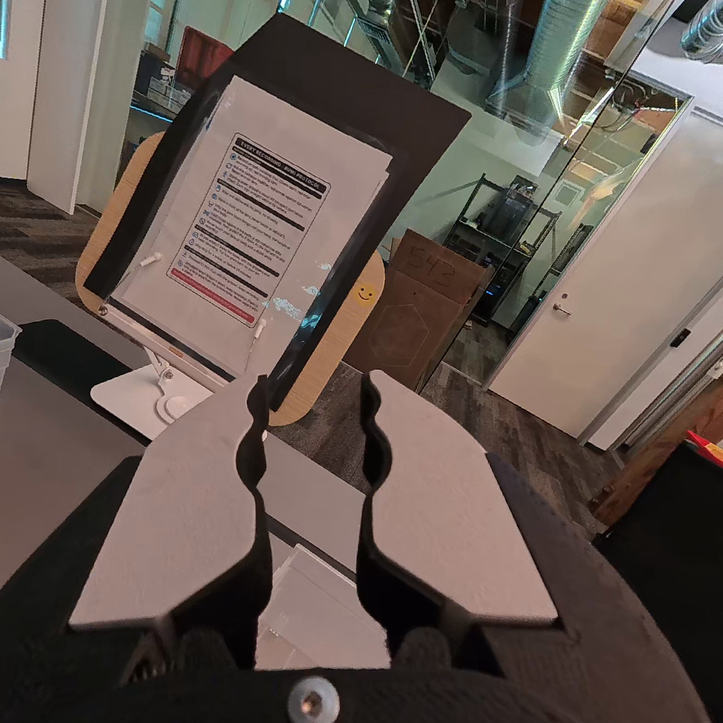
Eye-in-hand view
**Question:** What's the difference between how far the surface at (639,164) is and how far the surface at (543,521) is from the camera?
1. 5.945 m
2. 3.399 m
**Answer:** 2

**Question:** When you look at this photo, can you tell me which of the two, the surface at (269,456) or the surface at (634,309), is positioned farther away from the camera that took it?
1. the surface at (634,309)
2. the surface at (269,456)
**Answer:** 1

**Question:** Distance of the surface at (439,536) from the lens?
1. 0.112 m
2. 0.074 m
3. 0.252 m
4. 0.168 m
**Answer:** 2

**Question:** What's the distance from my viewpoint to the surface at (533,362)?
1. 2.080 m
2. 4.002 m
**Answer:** 2

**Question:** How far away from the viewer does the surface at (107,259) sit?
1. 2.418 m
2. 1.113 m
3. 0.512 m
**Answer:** 3

